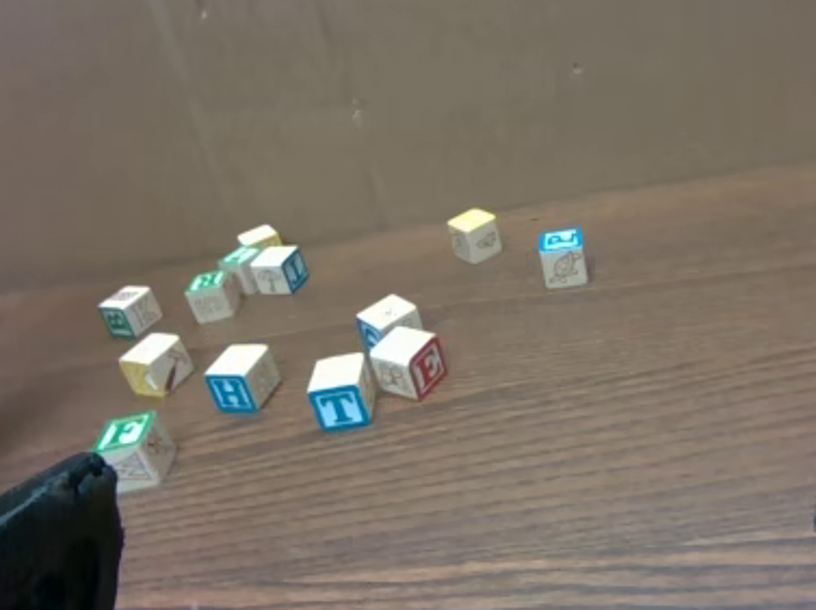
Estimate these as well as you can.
### If a detector's box slid from the blue-faced cube @ (340,383) onto the green-faced cube @ (137,448) by mistake, did it slide right or left?
left

### If a scanner swept across the photo starting from its right edge, which would it reach first, the green-faced cube @ (137,448) or the blue-faced cube @ (340,383)?
the blue-faced cube

### To tow the cream cube @ (156,364) further from the centre of the photo, which side of it should the rope be tied to, right or left?
left

### Is a right pan the correct fix for the cream cube @ (156,364) being off-centre?
no

